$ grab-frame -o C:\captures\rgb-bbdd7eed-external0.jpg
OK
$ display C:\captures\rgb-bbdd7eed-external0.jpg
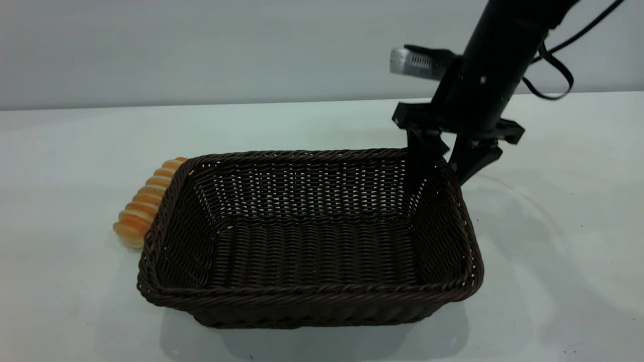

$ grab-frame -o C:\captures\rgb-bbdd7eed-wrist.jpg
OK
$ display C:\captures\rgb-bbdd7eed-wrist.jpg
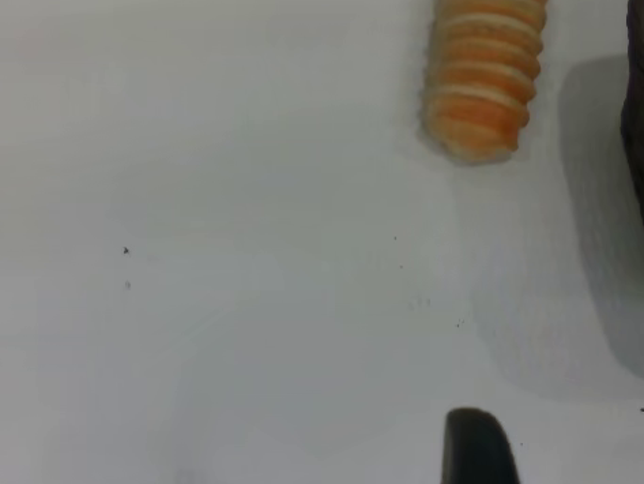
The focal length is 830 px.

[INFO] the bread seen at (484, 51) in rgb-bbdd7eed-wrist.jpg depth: 18.5in
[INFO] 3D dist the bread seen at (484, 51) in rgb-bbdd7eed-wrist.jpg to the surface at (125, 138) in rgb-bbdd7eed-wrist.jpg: 8.4in
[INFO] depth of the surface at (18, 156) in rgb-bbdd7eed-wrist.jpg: 19.4in
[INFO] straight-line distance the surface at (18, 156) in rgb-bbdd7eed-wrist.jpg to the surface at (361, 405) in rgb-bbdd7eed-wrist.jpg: 9.7in
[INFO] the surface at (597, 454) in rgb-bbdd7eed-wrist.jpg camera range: 17.2in
